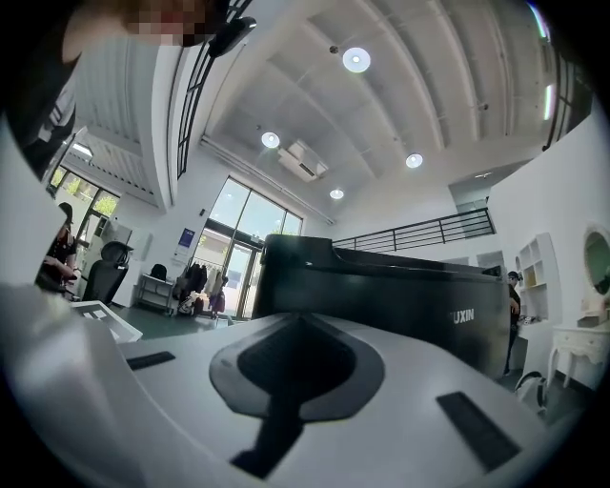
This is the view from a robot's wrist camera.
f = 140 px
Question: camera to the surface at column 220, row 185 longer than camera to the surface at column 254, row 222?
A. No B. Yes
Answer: A

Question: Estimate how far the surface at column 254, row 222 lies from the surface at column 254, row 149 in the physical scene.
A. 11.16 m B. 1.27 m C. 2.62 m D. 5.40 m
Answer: C

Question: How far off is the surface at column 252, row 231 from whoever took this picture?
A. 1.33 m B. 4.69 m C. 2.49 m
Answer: B

